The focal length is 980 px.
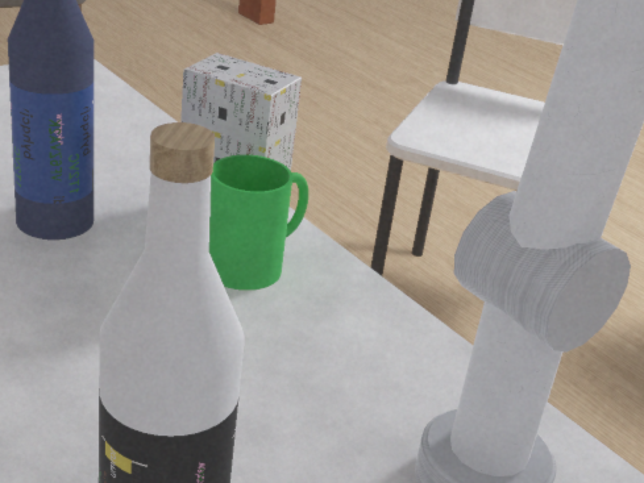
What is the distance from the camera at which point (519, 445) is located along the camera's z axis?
25.87 inches

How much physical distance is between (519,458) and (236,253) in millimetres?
318

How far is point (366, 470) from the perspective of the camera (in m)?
0.706

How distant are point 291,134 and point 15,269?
0.290 meters

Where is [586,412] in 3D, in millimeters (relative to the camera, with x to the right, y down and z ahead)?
(532, 346, 2020)

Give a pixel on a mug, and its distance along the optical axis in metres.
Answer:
[252,219], 0.846 metres

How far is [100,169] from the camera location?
1051mm

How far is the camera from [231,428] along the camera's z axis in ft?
1.716

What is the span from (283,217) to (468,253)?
11.22 inches

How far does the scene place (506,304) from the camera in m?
0.599

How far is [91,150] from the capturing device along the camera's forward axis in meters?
0.903

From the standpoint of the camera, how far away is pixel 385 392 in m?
0.785

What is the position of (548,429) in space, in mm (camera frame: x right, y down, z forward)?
(175, 146, 772)

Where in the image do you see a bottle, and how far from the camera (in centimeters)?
(169, 379), 47.6 centimeters

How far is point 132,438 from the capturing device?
0.499 metres
